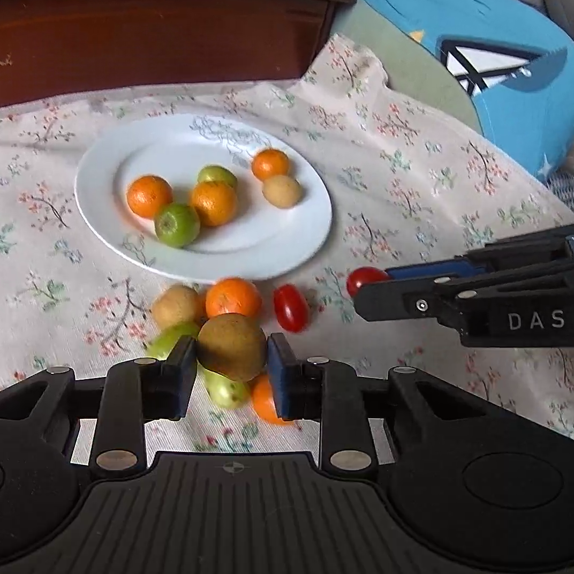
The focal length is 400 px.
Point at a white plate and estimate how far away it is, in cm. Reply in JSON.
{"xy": [277, 247], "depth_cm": 28.3}
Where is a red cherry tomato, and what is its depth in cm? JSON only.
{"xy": [362, 278], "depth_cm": 19.2}
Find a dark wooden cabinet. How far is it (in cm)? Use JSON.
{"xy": [126, 22], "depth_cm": 33.5}
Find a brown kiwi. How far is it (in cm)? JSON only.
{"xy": [231, 345], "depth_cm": 15.1}
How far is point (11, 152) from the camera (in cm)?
31.0
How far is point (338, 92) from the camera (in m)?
0.464
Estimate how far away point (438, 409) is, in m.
0.078
